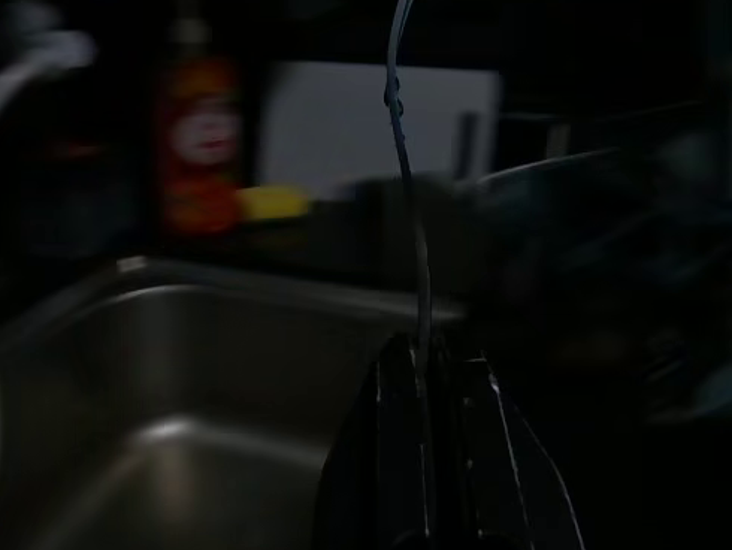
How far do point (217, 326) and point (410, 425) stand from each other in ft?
1.929

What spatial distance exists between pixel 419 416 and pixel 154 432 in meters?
0.634

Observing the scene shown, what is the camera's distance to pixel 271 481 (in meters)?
0.640

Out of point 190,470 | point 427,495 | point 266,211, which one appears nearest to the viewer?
point 427,495

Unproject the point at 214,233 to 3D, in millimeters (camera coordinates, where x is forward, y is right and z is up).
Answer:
(708, -177, 49)

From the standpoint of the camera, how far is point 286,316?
0.632m

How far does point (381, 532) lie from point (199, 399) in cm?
63.4

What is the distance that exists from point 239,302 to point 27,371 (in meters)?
0.205

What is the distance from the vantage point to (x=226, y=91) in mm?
671

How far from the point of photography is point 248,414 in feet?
2.199

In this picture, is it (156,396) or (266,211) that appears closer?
(156,396)

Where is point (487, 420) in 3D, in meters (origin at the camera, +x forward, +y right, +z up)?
(0.080, 0.016, -0.019)

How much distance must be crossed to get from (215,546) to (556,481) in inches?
22.66

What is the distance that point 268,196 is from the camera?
75.5 centimetres

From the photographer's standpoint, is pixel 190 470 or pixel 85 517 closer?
pixel 85 517

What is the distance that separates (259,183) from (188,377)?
309 mm

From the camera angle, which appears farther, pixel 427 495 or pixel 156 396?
pixel 156 396

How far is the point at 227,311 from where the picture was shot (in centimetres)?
64.0

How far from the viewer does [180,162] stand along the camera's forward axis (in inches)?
25.93

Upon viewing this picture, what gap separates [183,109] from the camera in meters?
0.642

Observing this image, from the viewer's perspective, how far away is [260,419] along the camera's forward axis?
670 mm

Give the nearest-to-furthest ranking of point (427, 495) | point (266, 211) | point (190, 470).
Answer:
point (427, 495)
point (190, 470)
point (266, 211)

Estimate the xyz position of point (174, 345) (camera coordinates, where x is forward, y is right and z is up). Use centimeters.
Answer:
(64.2, -20.3, -7.5)
